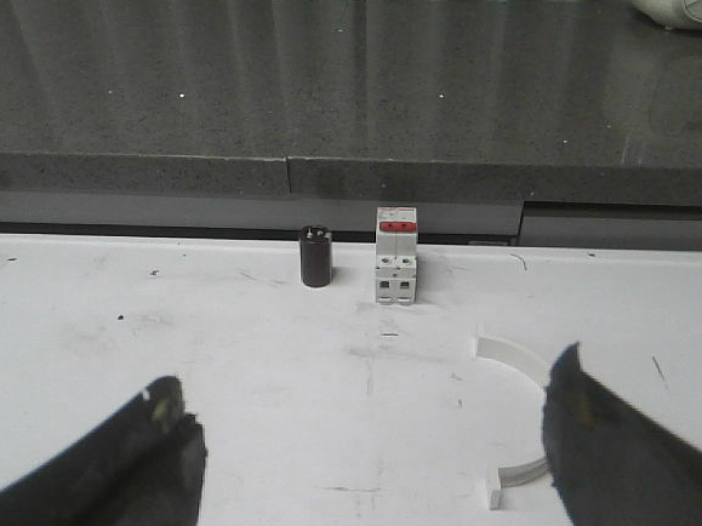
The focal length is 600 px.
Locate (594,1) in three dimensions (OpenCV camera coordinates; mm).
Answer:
(418, -449, 1022)

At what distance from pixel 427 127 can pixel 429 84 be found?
12.8 centimetres

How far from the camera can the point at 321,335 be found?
50.4 centimetres

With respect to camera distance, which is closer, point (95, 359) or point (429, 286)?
point (95, 359)

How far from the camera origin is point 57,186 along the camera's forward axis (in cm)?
59.3

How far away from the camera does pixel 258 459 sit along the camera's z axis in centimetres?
40.7

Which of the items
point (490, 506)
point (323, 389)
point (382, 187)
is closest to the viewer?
point (490, 506)

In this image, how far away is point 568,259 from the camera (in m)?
0.58

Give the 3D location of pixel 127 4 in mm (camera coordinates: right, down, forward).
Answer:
(-381, -443, 1024)

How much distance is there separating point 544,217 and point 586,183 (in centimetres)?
5.7

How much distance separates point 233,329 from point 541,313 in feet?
0.88

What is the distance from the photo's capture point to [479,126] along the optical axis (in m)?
0.61

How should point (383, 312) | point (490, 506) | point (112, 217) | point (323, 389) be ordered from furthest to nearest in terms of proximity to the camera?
point (112, 217)
point (383, 312)
point (323, 389)
point (490, 506)

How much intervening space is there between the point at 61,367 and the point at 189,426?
1.377ft

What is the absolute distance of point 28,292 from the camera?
555 millimetres

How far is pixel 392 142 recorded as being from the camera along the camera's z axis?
1.906ft

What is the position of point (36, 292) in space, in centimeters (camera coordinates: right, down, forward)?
(-28.7, 2.7, 55.4)

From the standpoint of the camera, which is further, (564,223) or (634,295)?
(564,223)

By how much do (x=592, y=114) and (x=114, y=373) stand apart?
526 millimetres

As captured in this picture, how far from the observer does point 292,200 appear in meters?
0.60

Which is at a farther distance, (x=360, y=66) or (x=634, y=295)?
(x=360, y=66)

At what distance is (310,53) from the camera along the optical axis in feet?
2.66

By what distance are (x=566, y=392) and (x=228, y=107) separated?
61.4 cm
